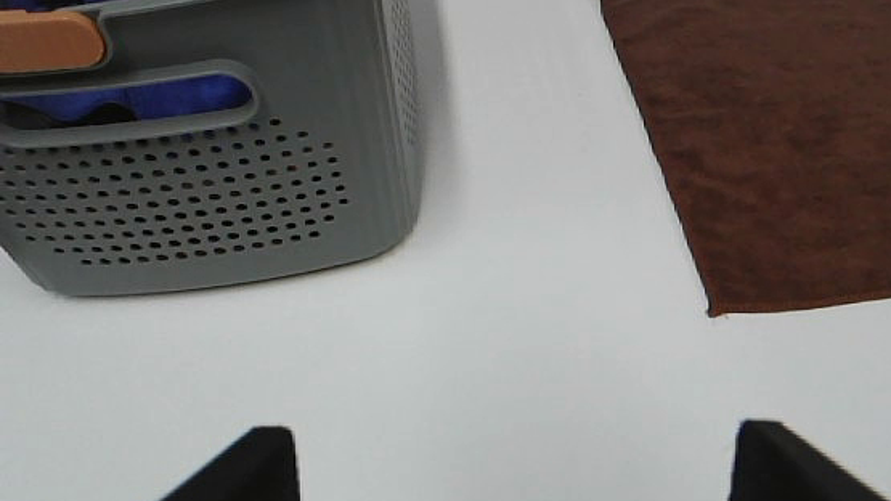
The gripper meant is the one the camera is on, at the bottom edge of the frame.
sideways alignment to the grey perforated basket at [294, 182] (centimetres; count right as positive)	-10.7
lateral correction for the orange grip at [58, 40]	left
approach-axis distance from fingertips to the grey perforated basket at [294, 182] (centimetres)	30.0
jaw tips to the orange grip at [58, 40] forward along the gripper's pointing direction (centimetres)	22.7
